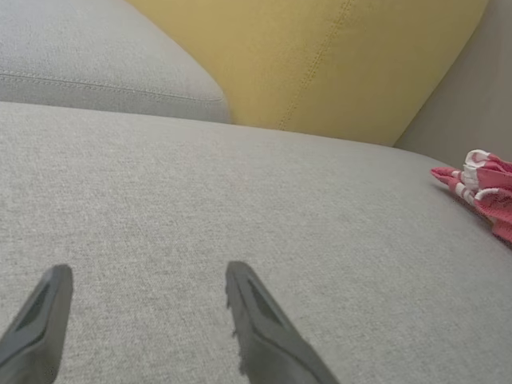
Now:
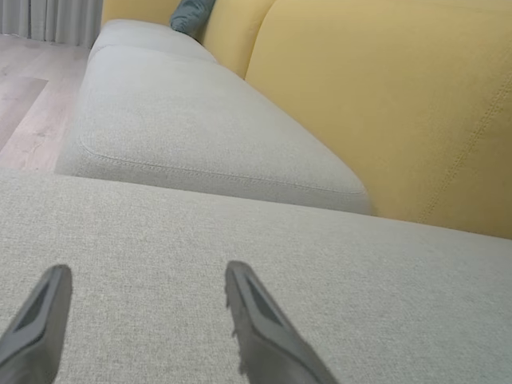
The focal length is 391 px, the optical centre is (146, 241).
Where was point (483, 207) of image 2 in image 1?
[340, 110]
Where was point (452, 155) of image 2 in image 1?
[312, 50]
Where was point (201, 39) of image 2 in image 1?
out of view
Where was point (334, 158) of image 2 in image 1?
[190, 60]
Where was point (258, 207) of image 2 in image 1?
[85, 117]
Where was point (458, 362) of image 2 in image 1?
[344, 315]
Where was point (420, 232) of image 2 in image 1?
[284, 139]
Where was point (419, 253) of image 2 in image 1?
[284, 165]
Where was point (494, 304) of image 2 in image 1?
[371, 221]
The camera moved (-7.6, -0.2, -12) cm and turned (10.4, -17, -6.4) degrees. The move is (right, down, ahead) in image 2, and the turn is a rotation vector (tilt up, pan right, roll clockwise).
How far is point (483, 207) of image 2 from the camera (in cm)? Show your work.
In image 1: (340, 110)
Lens distortion: too large to triangulate
Estimated depth ≈ 63.0 cm
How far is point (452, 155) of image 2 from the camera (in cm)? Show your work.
In image 1: (312, 50)
Lens distortion: too large to triangulate
Estimated depth ≈ 61.0 cm
